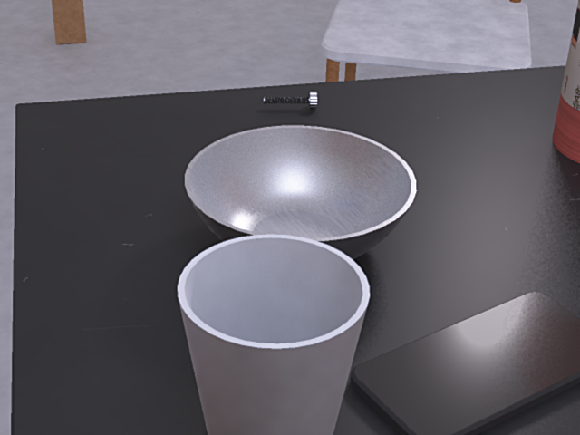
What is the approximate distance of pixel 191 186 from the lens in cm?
61.0

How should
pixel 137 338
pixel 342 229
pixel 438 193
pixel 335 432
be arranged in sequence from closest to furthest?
pixel 335 432 < pixel 137 338 < pixel 342 229 < pixel 438 193

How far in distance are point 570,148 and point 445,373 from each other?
29.2 cm

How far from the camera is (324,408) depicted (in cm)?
44.2

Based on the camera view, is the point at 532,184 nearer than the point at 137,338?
No

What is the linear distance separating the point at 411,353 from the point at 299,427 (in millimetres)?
114

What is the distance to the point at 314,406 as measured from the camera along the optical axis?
1.429 ft

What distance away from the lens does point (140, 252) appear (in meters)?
0.624

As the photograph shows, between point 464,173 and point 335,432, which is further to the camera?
point 464,173

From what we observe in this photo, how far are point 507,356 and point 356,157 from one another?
0.626 feet

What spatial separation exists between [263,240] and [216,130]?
0.310 meters

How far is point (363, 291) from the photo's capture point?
0.439 meters

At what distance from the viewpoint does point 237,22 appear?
3.422 m

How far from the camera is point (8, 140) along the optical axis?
103.71 inches

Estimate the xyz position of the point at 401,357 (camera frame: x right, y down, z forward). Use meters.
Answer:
(0.060, 0.076, 0.532)

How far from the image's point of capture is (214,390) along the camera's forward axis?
436 mm

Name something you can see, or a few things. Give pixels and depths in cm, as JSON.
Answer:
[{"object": "bowl", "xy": [301, 187], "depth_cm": 67.5}, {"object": "cup", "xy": [272, 310], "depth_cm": 49.0}]

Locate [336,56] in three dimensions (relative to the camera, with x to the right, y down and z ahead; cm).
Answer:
(9.8, -33.7, 205.5)
